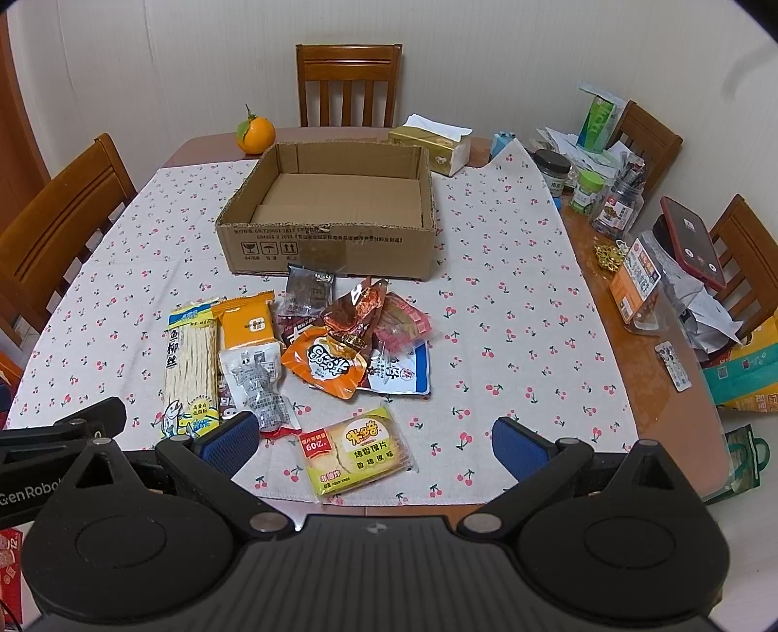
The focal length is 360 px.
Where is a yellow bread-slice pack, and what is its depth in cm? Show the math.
Position in the image: (357, 449)
Endpoints: (306, 469), (401, 436)
Span in pixels = √((401 - 306)² + (469 - 436)²) = 101 px
True span ≈ 8.6 cm
Distance = focal length · true span / span in pixels = 360 · 8.6 / 101 = 30.7 cm
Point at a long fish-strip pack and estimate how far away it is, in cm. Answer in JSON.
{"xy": [190, 365], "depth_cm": 34.3}
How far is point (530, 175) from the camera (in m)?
0.558
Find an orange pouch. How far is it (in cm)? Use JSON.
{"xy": [328, 362], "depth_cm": 34.9}
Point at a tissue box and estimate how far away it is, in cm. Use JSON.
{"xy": [432, 144], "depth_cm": 57.3}
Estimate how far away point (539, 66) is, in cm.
103.5
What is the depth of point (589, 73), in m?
1.006
